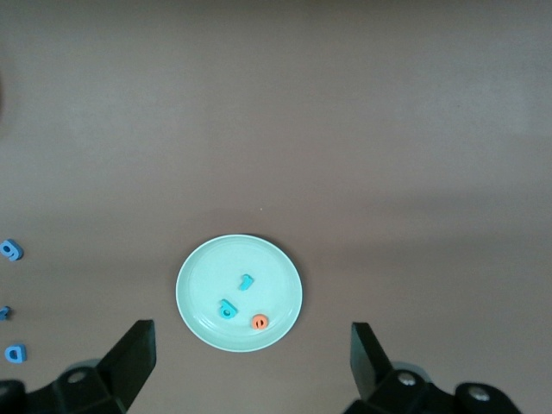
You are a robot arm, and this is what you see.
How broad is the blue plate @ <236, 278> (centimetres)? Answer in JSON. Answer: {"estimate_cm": 20}
